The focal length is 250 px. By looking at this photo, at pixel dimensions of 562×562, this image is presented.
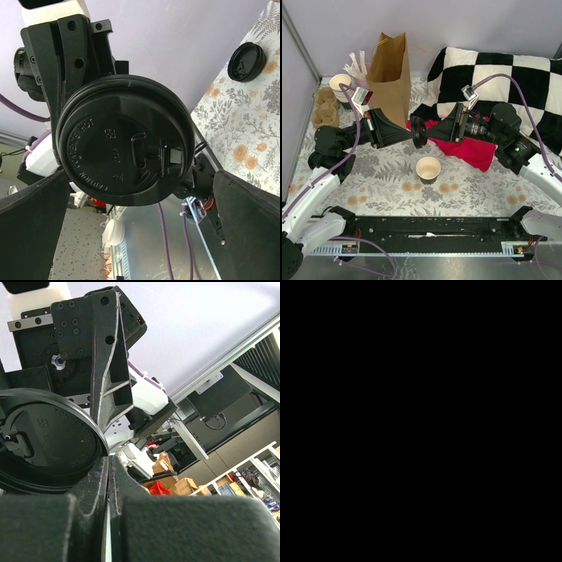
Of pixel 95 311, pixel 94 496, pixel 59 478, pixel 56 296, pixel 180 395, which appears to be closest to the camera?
pixel 94 496

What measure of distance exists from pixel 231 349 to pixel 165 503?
3.049 feet

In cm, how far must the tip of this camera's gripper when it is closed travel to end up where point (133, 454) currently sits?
85.9

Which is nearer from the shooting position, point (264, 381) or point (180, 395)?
point (180, 395)

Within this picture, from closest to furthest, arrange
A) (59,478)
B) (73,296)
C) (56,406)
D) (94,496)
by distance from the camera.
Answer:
1. (94,496)
2. (56,406)
3. (59,478)
4. (73,296)

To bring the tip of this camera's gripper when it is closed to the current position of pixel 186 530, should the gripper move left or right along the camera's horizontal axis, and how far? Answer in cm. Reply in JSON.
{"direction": "right", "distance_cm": 2.4}

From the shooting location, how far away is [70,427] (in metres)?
0.139

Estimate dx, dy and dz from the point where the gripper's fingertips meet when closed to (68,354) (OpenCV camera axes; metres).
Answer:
(-0.048, -0.084, 0.080)

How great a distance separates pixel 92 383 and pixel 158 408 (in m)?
0.391

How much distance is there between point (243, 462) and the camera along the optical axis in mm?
4362

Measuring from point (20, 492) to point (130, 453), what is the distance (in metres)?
0.852

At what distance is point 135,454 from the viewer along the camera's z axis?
3.292ft

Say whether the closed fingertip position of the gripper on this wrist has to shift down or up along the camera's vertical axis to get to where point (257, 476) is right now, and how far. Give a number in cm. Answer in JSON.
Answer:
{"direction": "down", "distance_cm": 83.3}

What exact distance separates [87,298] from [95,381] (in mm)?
81

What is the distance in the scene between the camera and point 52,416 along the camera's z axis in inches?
5.26

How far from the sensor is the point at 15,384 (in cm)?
23.1

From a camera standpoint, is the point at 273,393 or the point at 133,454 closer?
the point at 133,454

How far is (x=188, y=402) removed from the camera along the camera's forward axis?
3.433 feet

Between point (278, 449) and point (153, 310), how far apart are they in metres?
3.990

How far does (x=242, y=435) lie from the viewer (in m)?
5.110

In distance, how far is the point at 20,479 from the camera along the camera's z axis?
156mm

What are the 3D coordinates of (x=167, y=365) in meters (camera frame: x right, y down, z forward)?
(0.088, -0.189, 0.861)

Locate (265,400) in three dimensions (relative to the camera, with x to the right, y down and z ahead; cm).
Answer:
(255.7, -43.8, 545.2)

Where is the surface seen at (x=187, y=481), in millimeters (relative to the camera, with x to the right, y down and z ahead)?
(802, 1019, 4407)

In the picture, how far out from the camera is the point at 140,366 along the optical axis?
83.6 centimetres

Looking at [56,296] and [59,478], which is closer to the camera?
[59,478]

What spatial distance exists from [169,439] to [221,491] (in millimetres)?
3113
